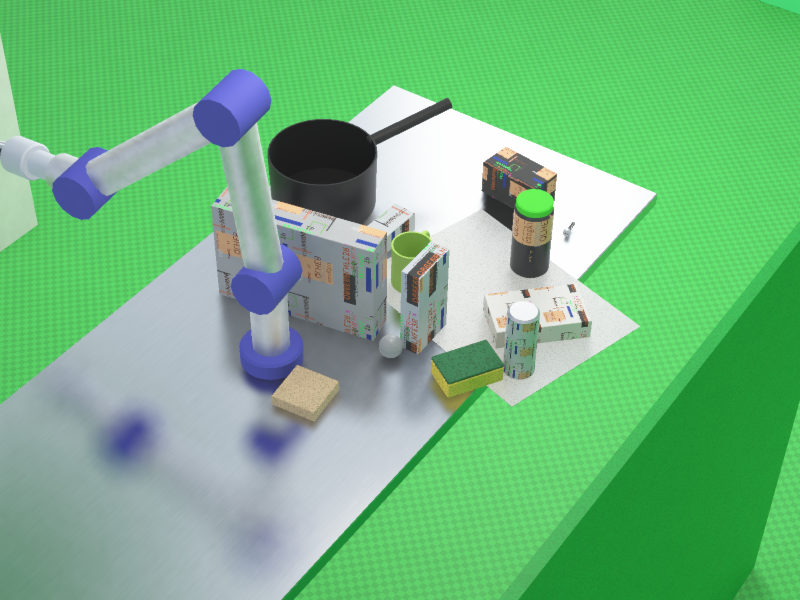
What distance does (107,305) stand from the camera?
3.924 meters

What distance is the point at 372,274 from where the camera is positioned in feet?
8.096

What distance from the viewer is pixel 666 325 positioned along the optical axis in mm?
3891

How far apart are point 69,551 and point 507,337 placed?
2.493 feet

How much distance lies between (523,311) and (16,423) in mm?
827

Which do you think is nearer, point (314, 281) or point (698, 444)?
point (698, 444)

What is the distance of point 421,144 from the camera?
2.975 meters

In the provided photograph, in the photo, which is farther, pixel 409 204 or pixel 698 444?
pixel 409 204

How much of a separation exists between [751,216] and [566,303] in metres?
1.787

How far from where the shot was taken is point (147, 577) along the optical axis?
220.5 cm

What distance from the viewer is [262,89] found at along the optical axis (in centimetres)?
220.9

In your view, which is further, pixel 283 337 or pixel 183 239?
pixel 183 239

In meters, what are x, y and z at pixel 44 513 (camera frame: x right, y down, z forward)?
(-0.535, 0.321, 2.290)

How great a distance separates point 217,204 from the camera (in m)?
2.519

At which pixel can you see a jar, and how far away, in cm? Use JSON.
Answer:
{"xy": [532, 233], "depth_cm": 261.2}

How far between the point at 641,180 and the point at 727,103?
487 millimetres

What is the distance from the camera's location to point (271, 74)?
15.414 feet

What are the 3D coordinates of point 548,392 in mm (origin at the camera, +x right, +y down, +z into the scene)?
(362, 226, 3713)
